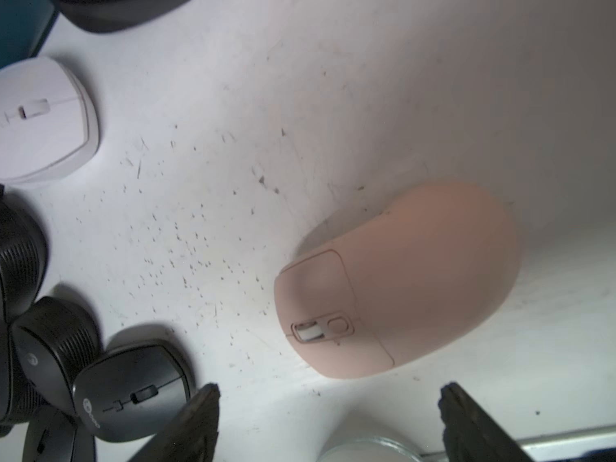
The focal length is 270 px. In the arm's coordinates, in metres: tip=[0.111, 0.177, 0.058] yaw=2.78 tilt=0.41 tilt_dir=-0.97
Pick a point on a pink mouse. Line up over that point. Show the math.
Pink mouse: pixel (399, 283)
Going straight down, the gripper lands at: (349, 361)
Offset right in the image ~ 0.018 m
Offset up in the image ~ 0.034 m
Image right, in the arm's axes = (cos(yaw), sin(yaw)) = (cos(2.78), sin(2.78)) = (-0.935, 0.354)
Image up, in the arm's axes = (-sin(yaw), cos(yaw)) = (-0.354, -0.935)
Move = offset right * image right + offset up * image up = 0.018 * (-0.935, 0.354) + 0.034 * (-0.354, -0.935) = (-0.029, -0.025) m
Goal = tip + move = (0.111, 0.177) + (-0.029, -0.025) = (0.082, 0.152) m
Length of the move = sqrt((-0.029)**2 + (-0.025)**2) = 0.038 m
Lined up already (within 0.02 m)? 0.038 >= 0.02, so no
